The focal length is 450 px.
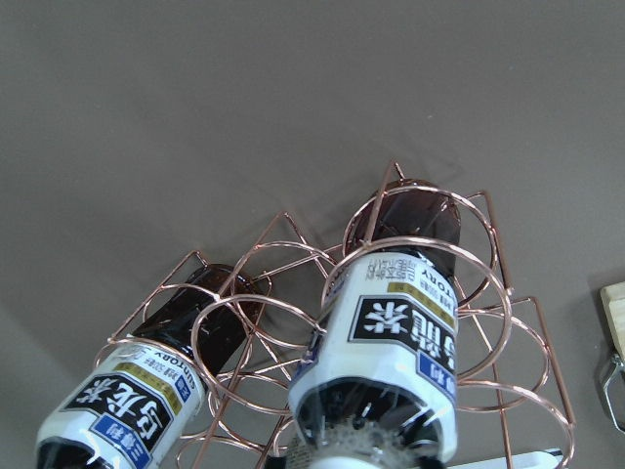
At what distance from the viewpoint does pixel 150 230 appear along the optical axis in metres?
0.364

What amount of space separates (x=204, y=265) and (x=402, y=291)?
0.768ft

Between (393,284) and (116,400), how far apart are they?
16.9 cm

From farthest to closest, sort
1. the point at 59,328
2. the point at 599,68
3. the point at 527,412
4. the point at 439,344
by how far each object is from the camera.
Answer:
the point at 59,328 → the point at 527,412 → the point at 599,68 → the point at 439,344

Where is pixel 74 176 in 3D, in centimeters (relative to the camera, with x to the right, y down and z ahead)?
(-18.5, -4.4, 34.9)

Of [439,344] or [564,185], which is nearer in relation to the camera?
[439,344]

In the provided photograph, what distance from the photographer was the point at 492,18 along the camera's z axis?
0.838 feet

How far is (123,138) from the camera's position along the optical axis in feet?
1.073

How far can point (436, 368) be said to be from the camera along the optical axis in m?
0.152

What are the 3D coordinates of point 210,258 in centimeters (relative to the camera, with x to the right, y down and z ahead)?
(-8.4, 2.1, 36.9)

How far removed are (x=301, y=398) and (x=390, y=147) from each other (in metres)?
0.192

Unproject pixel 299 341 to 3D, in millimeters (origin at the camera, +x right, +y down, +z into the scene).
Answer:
(-13, 96, 398)

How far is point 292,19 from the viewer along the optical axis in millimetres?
271

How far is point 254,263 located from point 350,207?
9.3 cm

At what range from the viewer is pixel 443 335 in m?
0.166

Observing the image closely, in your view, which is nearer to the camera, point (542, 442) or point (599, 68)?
point (599, 68)

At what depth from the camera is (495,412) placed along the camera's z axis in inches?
15.91

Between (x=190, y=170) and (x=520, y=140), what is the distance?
22.7cm

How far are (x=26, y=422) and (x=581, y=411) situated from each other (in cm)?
58.8

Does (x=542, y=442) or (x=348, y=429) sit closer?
(x=348, y=429)

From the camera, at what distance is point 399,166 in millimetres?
306

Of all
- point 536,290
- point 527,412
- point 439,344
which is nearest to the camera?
point 439,344

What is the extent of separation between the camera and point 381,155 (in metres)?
0.305
